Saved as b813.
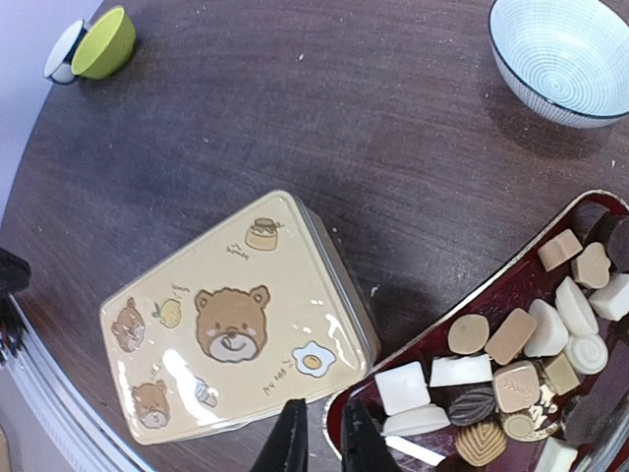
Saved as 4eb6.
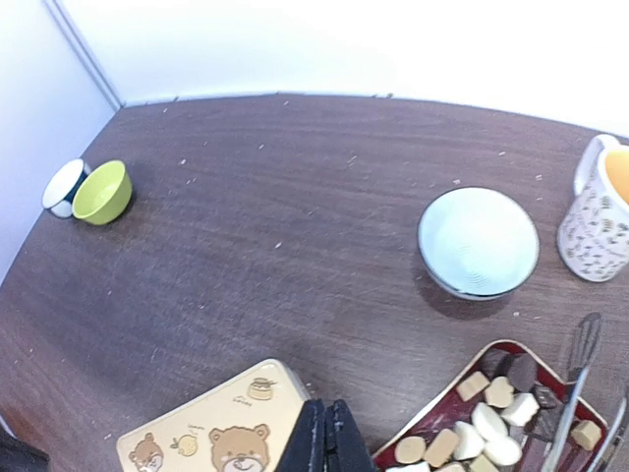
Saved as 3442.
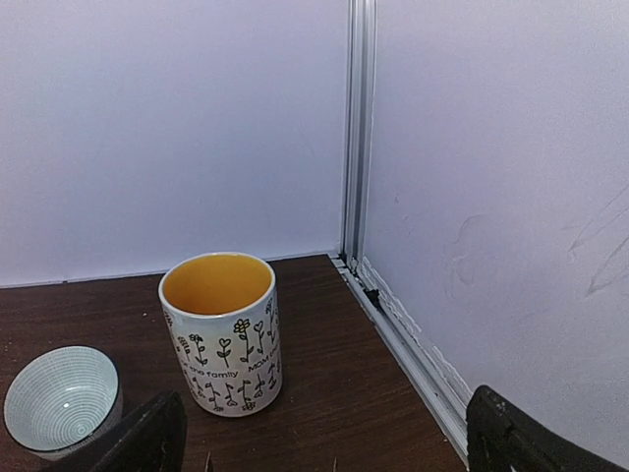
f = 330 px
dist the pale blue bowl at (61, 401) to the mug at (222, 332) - 0.189 m
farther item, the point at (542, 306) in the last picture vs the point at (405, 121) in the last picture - the point at (405, 121) in the last picture
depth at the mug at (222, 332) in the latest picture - 0.205 m
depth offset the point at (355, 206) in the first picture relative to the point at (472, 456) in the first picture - 0.074 m
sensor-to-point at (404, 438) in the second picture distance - 0.233 m
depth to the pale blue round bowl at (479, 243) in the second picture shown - 0.311 m
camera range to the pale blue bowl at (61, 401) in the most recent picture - 0.210 m
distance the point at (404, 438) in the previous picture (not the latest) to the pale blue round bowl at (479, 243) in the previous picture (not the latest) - 0.198 m
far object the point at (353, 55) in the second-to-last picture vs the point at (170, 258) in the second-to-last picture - the point at (353, 55) in the second-to-last picture
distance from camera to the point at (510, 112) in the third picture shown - 0.223 m
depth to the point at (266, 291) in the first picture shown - 0.181 m
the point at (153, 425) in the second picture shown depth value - 0.239 m
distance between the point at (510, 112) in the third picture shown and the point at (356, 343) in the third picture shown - 0.271 m
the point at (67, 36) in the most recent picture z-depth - 0.313 m
